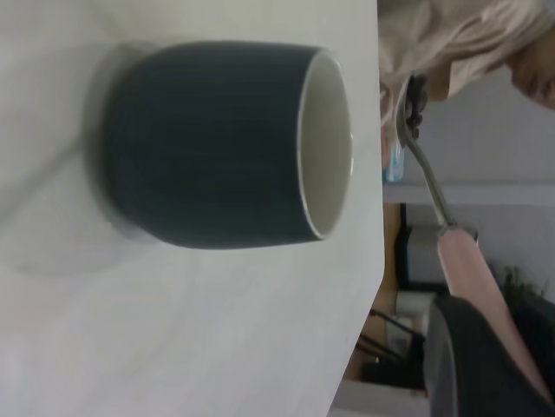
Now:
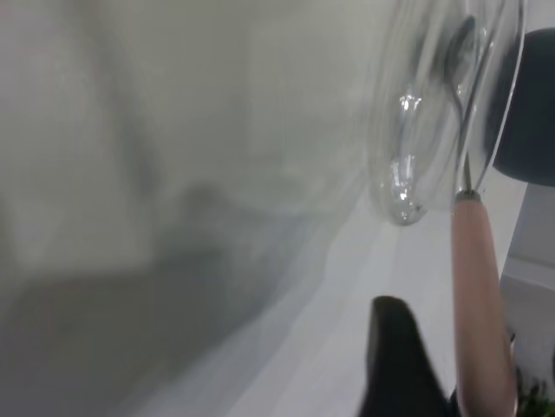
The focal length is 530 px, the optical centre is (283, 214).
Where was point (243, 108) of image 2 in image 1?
out of view
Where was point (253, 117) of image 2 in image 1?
out of view
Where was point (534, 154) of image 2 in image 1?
[172, 221]
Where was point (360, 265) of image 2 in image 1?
out of view
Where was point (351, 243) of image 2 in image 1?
out of view
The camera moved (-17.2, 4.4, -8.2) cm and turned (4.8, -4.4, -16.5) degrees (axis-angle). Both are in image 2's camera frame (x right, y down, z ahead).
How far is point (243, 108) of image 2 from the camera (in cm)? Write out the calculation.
Match in image 1: out of view, so can't triangulate
Depth ≈ 11.5 cm
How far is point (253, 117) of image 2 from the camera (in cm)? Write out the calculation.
Match in image 1: out of view, so can't triangulate
Depth ≈ 11.9 cm
